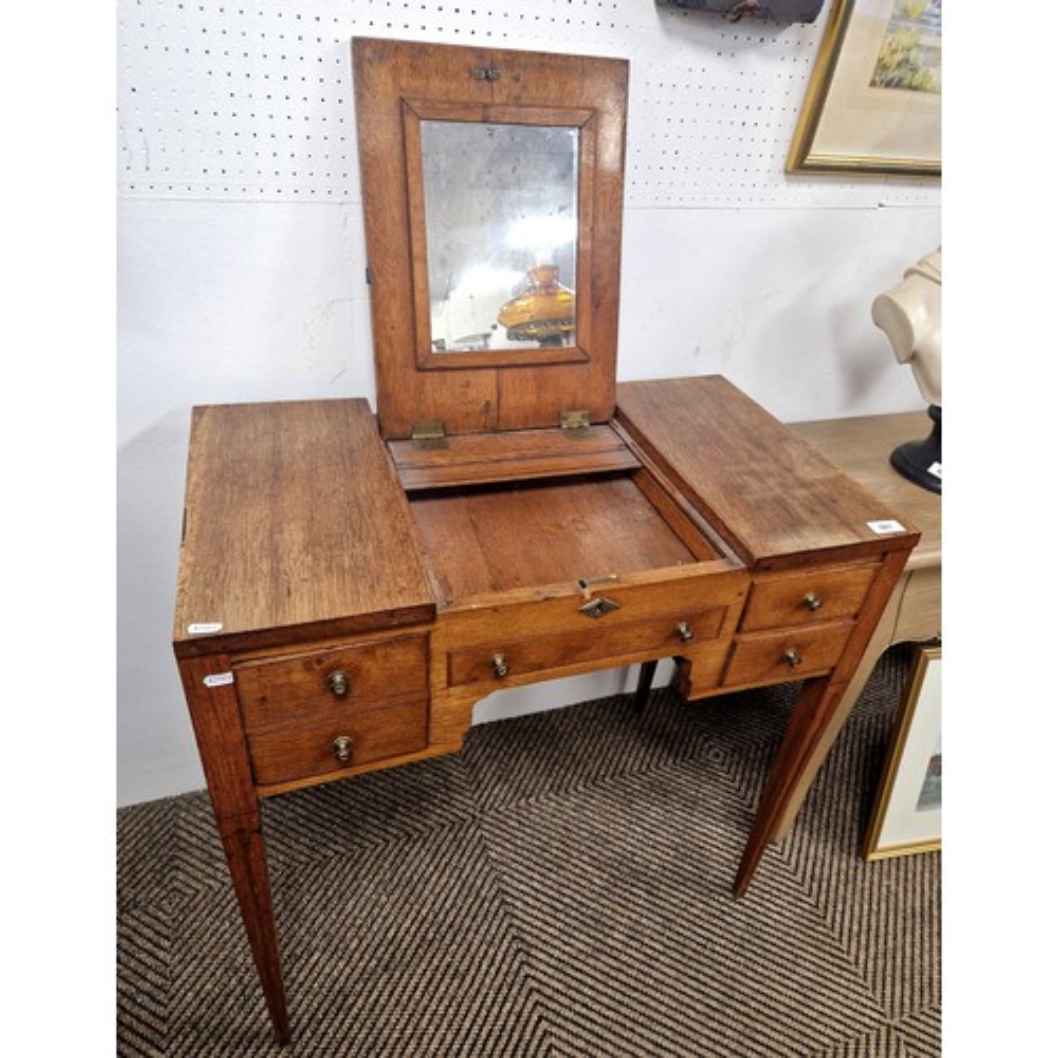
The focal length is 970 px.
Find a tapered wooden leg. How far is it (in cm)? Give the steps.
Location: (235, 815)
Endpoints: (202, 659), (286, 1040)
Size in pixels = √((286 − 202)² + (1040 − 659)²) = 390 px
Physical size ≈ 61.0 cm
Distance = focal length × physical size / size in pixels = 970 × 61.0 / 390 = 151.7 cm
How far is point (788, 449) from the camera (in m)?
1.883
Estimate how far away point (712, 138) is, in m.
1.976
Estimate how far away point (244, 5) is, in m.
1.635
